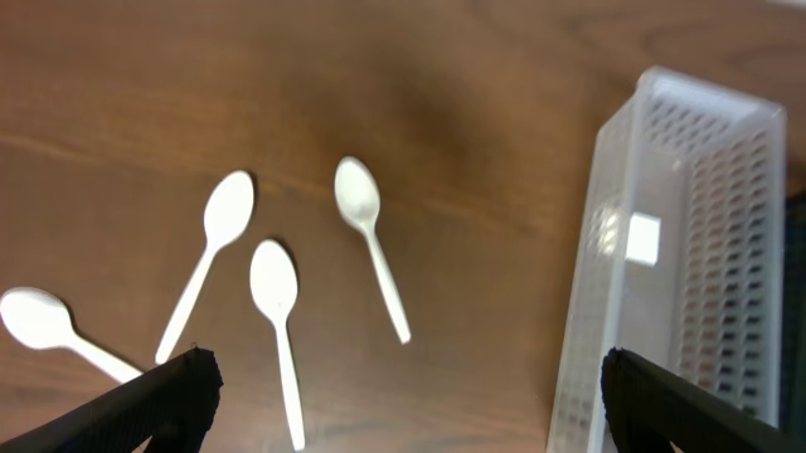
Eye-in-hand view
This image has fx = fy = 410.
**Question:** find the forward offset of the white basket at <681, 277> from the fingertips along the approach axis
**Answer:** About 10.4 inches.

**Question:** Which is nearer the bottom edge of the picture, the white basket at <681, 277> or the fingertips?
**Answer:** The fingertips.

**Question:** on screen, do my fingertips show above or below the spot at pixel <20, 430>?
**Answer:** Above.

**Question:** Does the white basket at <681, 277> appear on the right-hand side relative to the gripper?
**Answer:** yes

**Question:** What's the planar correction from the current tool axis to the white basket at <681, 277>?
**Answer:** 10.6 inches to the right, then 5.7 inches down.

